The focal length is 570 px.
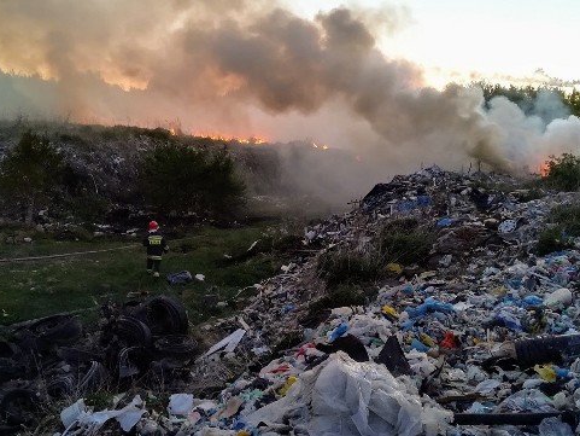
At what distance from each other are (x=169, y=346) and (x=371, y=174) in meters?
19.6

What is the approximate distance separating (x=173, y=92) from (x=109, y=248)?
1674 cm

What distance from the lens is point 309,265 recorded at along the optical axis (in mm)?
11204

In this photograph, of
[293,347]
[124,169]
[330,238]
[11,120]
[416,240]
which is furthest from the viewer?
[11,120]

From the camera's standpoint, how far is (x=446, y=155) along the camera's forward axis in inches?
907

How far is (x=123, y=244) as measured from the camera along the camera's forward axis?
15664 millimetres

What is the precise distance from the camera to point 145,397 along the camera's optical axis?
5368 mm

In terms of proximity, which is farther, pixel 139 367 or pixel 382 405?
pixel 139 367

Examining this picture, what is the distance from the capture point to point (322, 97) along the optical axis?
24.4 meters

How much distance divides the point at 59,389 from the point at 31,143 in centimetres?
1212

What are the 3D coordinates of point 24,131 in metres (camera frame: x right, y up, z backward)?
(-10.35, 3.39, -21.81)

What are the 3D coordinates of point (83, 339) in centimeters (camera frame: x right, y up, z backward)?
(-292, -173, -796)

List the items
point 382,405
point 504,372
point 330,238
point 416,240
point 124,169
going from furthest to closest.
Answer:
point 124,169, point 330,238, point 416,240, point 504,372, point 382,405

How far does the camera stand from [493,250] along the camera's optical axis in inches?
360

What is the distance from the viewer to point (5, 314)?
353 inches

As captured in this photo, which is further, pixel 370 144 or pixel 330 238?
pixel 370 144

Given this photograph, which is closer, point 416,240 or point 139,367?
point 139,367

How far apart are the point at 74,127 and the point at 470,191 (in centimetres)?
1785

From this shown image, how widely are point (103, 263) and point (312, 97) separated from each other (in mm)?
14255

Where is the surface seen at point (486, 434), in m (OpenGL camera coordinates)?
(1.27, -1.40, -3.78)

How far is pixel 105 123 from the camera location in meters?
31.2

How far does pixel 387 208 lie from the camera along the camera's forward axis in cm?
1328

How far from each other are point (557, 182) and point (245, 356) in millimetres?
10194
